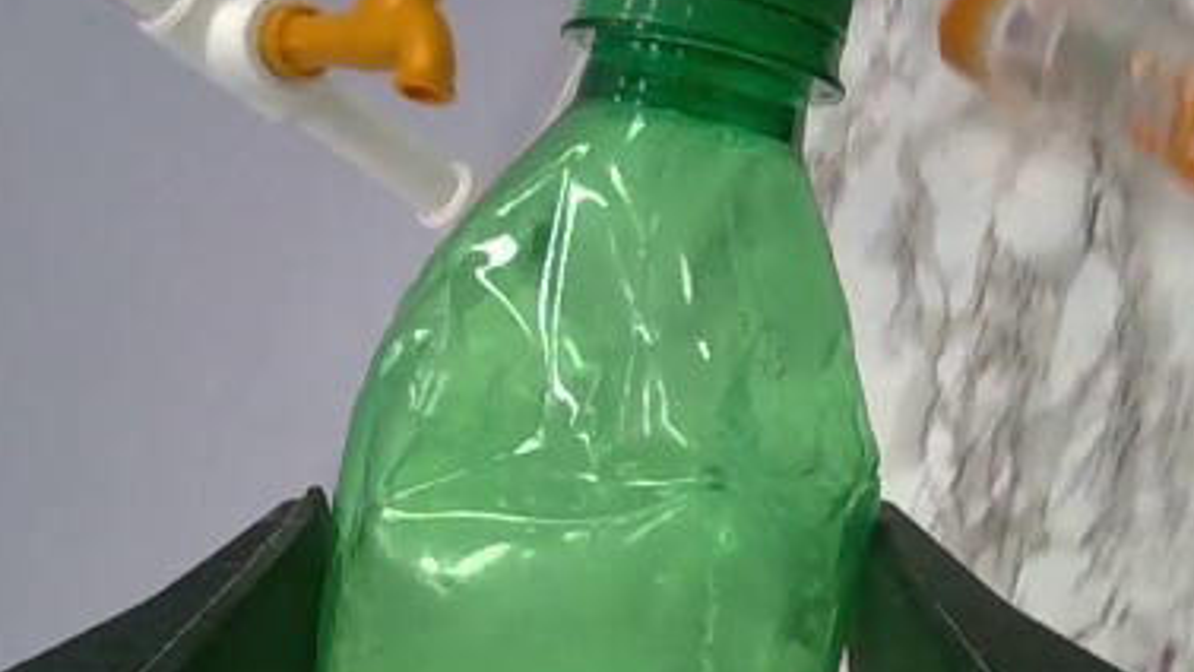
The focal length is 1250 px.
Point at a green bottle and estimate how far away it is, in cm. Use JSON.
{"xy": [574, 420], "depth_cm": 12.2}
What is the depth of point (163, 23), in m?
0.459
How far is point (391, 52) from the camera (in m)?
0.415
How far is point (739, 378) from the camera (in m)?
0.124
